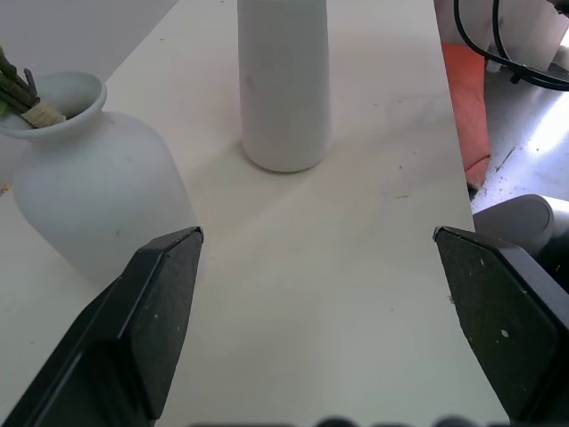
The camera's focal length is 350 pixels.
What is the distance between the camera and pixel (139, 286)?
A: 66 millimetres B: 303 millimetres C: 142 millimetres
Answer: A: 66 millimetres
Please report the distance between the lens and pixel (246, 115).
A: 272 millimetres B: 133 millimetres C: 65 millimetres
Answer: A: 272 millimetres
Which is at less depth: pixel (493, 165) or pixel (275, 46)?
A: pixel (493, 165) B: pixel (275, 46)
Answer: B: pixel (275, 46)
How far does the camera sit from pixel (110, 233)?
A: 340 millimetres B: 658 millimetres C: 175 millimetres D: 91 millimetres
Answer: C: 175 millimetres
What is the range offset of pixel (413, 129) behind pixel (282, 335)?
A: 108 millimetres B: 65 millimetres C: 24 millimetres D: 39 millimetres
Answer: A: 108 millimetres
